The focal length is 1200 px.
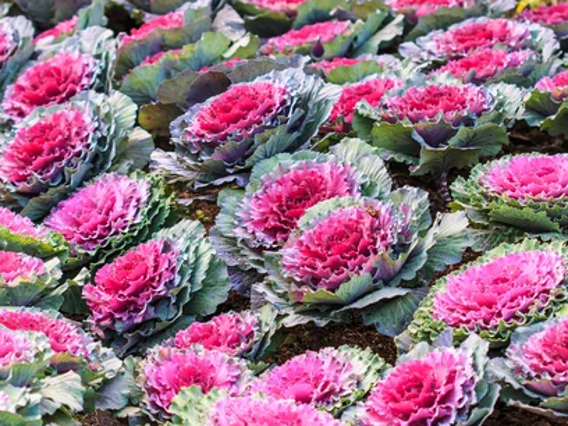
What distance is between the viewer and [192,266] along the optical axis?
3.02m

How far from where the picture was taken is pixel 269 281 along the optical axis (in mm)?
2949

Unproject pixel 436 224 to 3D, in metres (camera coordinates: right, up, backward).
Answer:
(0.37, -0.03, -2.92)

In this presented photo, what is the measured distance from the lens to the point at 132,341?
297cm

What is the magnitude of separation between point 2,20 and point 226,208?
152 cm

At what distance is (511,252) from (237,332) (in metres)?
0.67

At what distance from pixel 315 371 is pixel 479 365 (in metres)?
0.40

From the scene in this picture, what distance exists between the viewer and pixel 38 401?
7.51 feet

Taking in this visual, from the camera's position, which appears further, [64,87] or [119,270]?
[64,87]

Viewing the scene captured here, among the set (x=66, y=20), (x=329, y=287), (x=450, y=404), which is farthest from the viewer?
(x=66, y=20)

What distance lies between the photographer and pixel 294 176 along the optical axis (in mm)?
3070

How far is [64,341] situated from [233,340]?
0.41 meters

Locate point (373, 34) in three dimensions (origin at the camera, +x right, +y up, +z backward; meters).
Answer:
(0.31, 0.62, -4.18)

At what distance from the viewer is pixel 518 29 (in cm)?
395

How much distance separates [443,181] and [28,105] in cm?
138

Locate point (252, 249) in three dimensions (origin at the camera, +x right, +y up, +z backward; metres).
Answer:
(-0.08, -0.09, -3.03)

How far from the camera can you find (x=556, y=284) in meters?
2.56

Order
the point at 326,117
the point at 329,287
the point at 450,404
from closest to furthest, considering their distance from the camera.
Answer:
1. the point at 450,404
2. the point at 329,287
3. the point at 326,117

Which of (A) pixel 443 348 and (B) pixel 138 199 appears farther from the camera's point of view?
(B) pixel 138 199

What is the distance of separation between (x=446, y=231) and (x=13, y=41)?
6.30ft

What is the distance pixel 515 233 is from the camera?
2.97m

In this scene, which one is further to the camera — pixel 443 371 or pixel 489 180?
pixel 489 180

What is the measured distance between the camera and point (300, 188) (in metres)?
3.03
